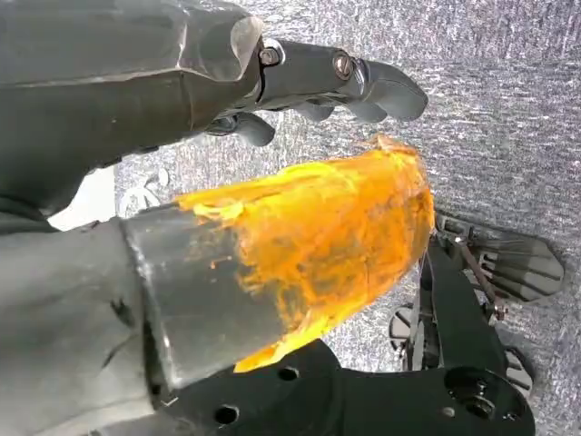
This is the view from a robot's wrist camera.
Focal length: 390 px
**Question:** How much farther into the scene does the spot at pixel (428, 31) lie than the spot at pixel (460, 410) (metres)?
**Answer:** 0.317 meters

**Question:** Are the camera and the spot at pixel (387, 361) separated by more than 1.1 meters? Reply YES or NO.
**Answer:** NO

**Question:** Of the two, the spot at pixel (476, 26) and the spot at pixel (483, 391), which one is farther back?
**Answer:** the spot at pixel (476, 26)

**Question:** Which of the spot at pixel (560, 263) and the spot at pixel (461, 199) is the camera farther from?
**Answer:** the spot at pixel (461, 199)

